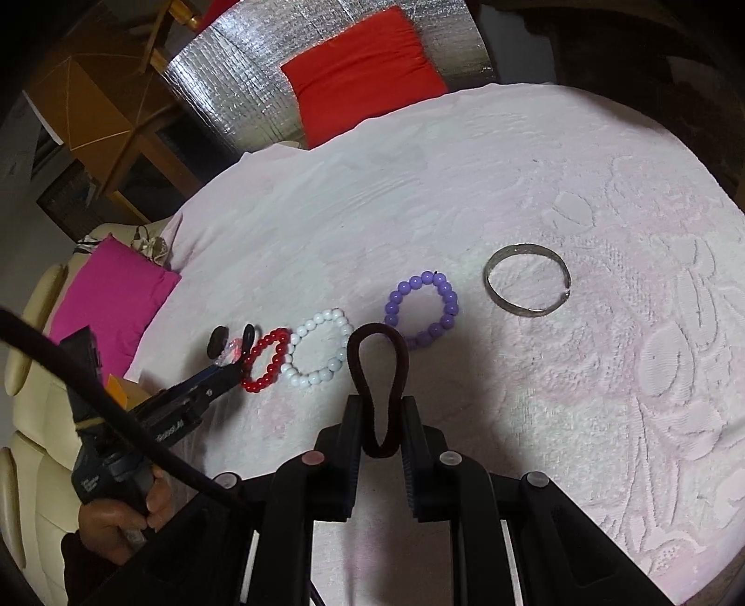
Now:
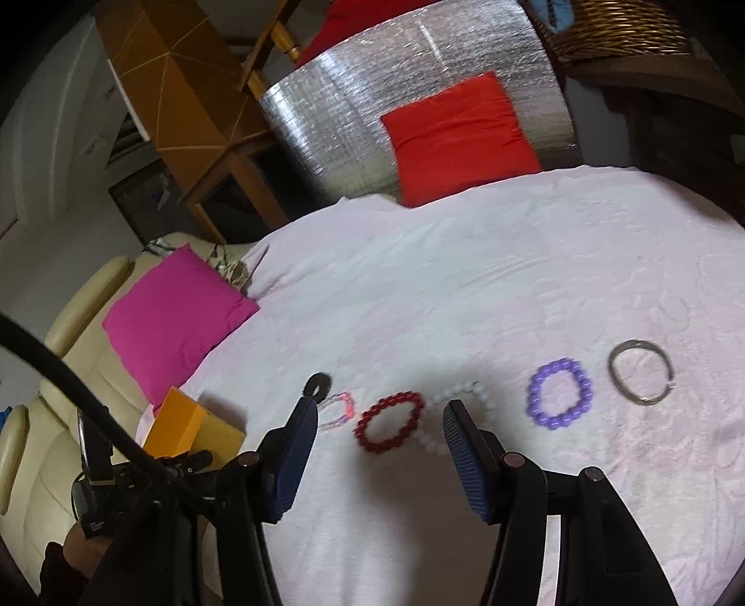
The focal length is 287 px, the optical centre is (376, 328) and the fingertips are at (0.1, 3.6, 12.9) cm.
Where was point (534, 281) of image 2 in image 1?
[405, 198]
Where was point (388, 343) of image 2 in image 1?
[267, 287]
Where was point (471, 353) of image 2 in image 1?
[334, 281]
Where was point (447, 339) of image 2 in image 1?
[315, 271]
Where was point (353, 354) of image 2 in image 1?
[242, 304]
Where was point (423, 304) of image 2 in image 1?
[298, 242]
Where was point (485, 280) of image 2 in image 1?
[355, 207]
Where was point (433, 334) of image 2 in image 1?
[303, 270]
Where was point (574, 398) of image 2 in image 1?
[436, 314]
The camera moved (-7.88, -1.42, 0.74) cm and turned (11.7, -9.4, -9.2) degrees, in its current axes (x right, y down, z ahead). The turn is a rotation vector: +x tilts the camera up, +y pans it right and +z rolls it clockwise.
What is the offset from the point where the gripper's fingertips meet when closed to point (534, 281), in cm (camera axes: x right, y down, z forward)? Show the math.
Match in image 1: (405, 198)
Lens distortion: too large to triangulate
Estimated depth ≈ 27.3 cm
Right of the camera ≈ 17.0 cm
Down from the camera ≈ -5.1 cm
From the fingertips = (right, down, depth) − fingertips = (17.0, -5.1, 27.3) − (0.1, 3.6, 12.9) = (16.9, -8.7, 14.4) cm
Between the fingers? no
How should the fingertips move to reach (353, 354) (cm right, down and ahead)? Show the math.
Match in image 1: (242, 304)
Lens distortion: too large to triangulate
Estimated depth ≈ 33.4 cm
Right of the camera = (x − centre x) × depth ÷ focal length = (353 − 376) × 33.4 ÷ 287 = -2.7 cm
Down from the camera = (y − centre y) × depth ÷ focal length = (354 − 328) × 33.4 ÷ 287 = 3.0 cm
From the fingertips = (right, down, depth) − fingertips = (-2.7, 3.0, 33.4) − (0.1, 3.6, 12.9) = (-2.8, -0.6, 20.5) cm
Between the fingers? no
